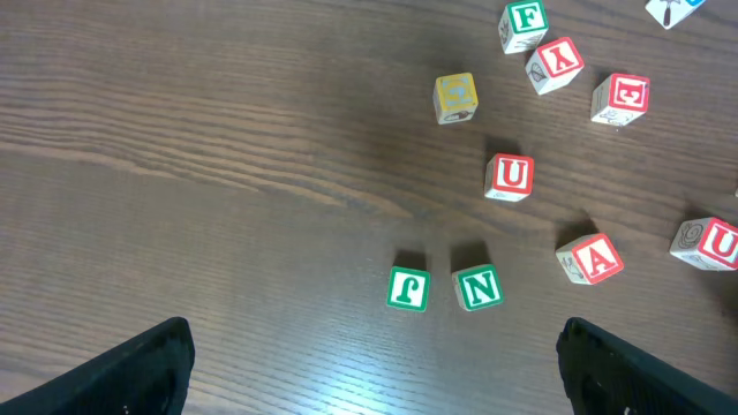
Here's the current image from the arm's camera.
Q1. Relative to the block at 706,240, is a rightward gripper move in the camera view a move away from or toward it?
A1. toward

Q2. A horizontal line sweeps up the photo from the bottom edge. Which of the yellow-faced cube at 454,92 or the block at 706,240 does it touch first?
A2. the block

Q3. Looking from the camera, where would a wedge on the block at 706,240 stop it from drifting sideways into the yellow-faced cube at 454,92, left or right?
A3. left

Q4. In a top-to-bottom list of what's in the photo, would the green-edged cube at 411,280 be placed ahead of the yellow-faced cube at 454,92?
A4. no

